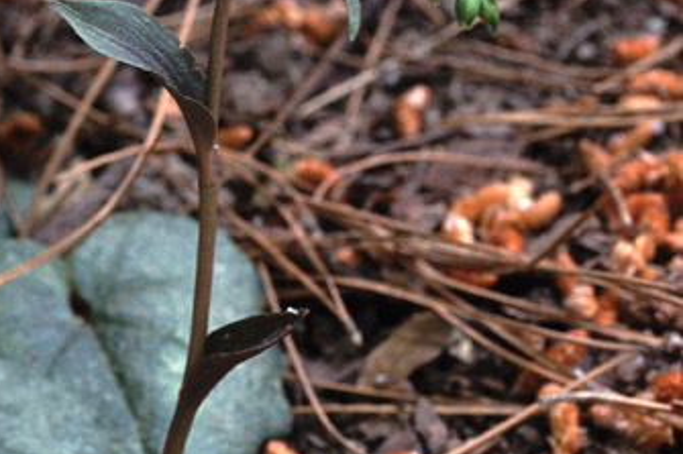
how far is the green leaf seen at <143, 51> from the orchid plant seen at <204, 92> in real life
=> 11 mm
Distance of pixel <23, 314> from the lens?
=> 343 mm
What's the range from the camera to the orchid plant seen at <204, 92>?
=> 255 mm
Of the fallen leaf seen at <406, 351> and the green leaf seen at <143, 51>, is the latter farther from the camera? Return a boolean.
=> false
